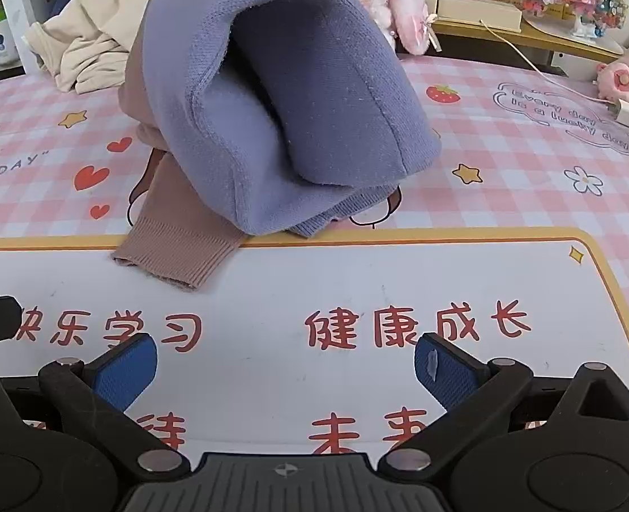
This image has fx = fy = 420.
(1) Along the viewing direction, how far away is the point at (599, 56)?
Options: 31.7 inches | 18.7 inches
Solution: 18.7 inches
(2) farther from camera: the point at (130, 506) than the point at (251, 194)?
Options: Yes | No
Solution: No
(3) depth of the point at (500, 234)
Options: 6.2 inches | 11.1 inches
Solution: 11.1 inches
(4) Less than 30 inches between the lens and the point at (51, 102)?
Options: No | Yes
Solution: Yes
